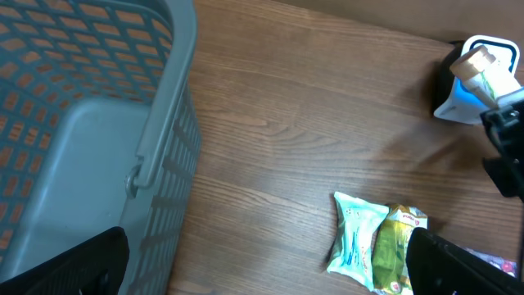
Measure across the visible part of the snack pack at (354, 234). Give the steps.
Physical span ~ 11.6 cm
Edges: (347, 274), (362, 200)
Span in pixels = sqrt((362 - 347)**2 + (274 - 200)**2) = 76 px
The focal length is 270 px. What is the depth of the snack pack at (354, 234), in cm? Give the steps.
Depth = focal length * physical span / span in pixels = 270 * 11.6 / 76 = 41.2 cm
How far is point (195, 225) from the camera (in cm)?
43.1
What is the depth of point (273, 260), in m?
0.420
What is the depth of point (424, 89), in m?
0.498
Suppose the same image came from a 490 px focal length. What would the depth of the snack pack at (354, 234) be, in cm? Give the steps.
Depth = focal length * physical span / span in pixels = 490 * 11.6 / 76 = 74.8 cm
